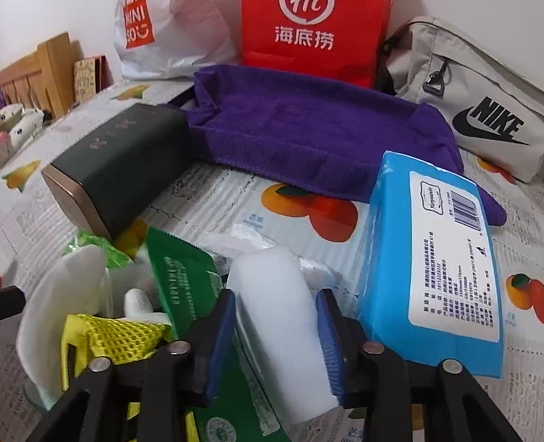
**Is it the white foam block at <279, 324> or the point at <337, 183> that's closer to the camera?
(A) the point at <337, 183> (B) the white foam block at <279, 324>**
(B) the white foam block at <279, 324>

**Is it the point at <361, 182> or the point at <268, 372> that's closer to the camera?
(A) the point at <361, 182> (B) the point at <268, 372>**
(B) the point at <268, 372>

**Is it the point at <244, 176> or the point at <485, 229> that's closer to the camera?
(A) the point at <485, 229> (B) the point at <244, 176>**
(A) the point at <485, 229>

**Is it the point at <226, 209> or the point at <191, 373> that's closer to the camera?
(A) the point at <226, 209> (B) the point at <191, 373>**
(B) the point at <191, 373>

**How far is the point at <337, 183> from the white foam block at <279, 324>?
(A) 149 millimetres (B) 97 millimetres**
(A) 149 millimetres

